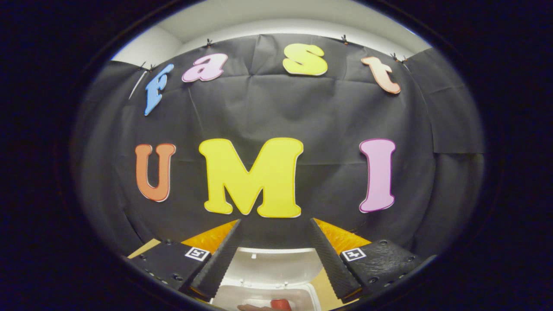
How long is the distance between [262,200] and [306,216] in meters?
0.163

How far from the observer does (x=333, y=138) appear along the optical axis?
1.429ft

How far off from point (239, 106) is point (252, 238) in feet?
1.791

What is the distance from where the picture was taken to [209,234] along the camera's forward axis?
0.102 m

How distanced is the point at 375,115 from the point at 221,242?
60.3 cm

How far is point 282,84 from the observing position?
45.0cm

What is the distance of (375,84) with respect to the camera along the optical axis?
40.3cm

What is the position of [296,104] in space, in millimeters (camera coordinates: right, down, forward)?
(63, -221, 447)

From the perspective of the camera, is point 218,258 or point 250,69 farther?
point 250,69

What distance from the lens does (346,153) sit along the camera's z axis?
0.428m

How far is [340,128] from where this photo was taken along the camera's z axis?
43.6 centimetres

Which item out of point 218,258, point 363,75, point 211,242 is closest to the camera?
point 218,258

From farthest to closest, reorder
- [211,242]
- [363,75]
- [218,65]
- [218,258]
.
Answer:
[218,65], [363,75], [211,242], [218,258]

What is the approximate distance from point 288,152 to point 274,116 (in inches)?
5.82

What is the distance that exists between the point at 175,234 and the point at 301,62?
104.5cm

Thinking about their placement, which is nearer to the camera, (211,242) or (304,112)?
(211,242)

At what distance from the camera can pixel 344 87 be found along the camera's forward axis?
43.5 cm

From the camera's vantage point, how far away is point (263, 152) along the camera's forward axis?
43.4 centimetres

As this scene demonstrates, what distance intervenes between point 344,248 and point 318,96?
510mm

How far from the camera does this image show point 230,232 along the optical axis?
112mm

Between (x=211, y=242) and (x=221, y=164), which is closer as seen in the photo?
(x=211, y=242)

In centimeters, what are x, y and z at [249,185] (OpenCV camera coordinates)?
(-9.3, 9.2, 43.1)

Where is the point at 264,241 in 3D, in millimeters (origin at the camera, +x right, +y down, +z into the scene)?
(-50, 343, 426)
